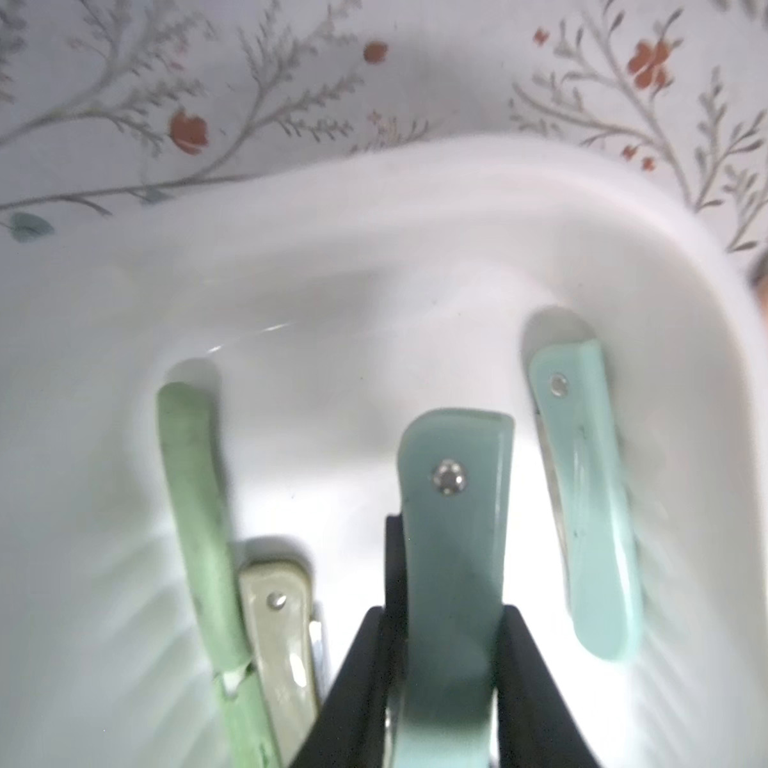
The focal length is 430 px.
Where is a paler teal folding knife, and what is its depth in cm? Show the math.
Location: (582, 497)
Edges: (561, 342), (615, 661)
Apparent size = √((615 − 561)² + (661 − 342)²) = 324 px
True size ≈ 10.2 cm
Distance from the camera = focal length × true size ÷ apparent size = 430 × 10.2 ÷ 324 = 13.5 cm
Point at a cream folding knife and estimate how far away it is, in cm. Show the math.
Location: (281, 638)
Edges: (256, 665), (313, 655)
Apparent size = √((313 − 256)² + (665 − 655)²) = 58 px
True size ≈ 1.9 cm
Distance from the camera = focal length × true size ÷ apparent size = 430 × 1.9 ÷ 58 = 14.1 cm
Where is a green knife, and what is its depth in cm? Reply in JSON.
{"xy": [198, 507], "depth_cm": 13.2}
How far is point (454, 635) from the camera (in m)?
0.089
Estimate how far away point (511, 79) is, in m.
0.127
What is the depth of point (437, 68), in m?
0.126
